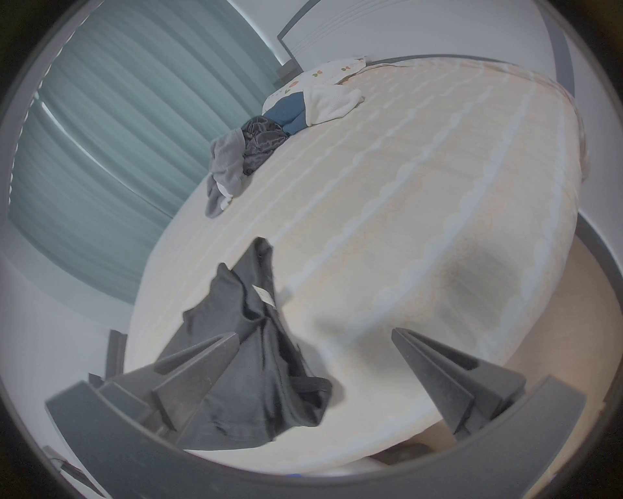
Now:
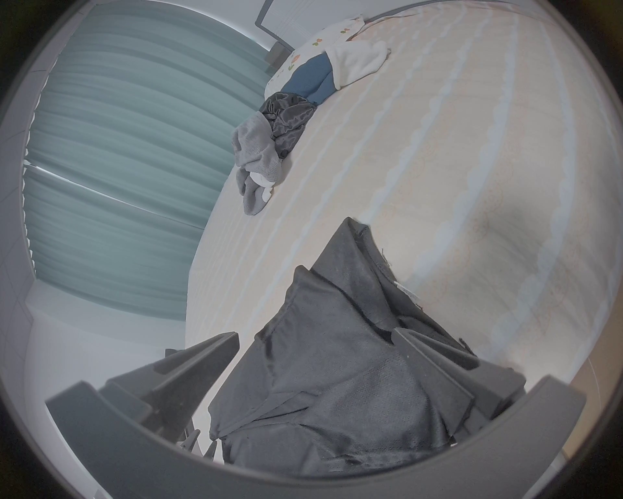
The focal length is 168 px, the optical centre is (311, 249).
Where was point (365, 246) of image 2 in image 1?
[264, 260]
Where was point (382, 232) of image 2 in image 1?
[278, 254]
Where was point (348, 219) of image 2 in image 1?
[258, 238]
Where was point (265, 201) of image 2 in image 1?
[222, 209]
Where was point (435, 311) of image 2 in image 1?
[289, 318]
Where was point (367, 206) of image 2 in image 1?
[277, 232]
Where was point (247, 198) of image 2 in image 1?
[210, 202]
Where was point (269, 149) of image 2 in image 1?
[236, 166]
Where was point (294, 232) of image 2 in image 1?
[230, 241]
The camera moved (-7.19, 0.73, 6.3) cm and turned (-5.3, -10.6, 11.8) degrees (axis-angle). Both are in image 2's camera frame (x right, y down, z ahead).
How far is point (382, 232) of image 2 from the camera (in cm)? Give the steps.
In image 1: (278, 254)
Lens distortion: small
Without the rotation = (278, 254) rotated by (5.3, 10.6, -11.8) degrees = (309, 242)
Disparity in x = 309 - 382 = -73 px
Pixels from centre = 309 - 311 = -2 px
Depth = (focal length * move right - pixels from centre * move ahead) / disparity = (168 * (-7.19) - (-2) * 6.3) / (-73) = (-1207.92 - (-12.6)) / (-73) = -1195.32 / (-73) = 16.4 cm
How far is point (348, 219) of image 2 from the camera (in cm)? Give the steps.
In image 1: (258, 238)
Lens distortion: small
Without the rotation = (258, 238) rotated by (5.3, 10.6, -11.8) degrees = (288, 231)
Disparity in x = 288 - 348 = -60 px
Pixels from centre = 288 - 311 = -23 px
Depth = (focal length * move right - pixels from centre * move ahead) / disparity = (168 * (-7.19) - (-23) * 6.3) / (-60) = (-1207.92 - (-144.9)) / (-60) = -1063.02 / (-60) = 17.7 cm
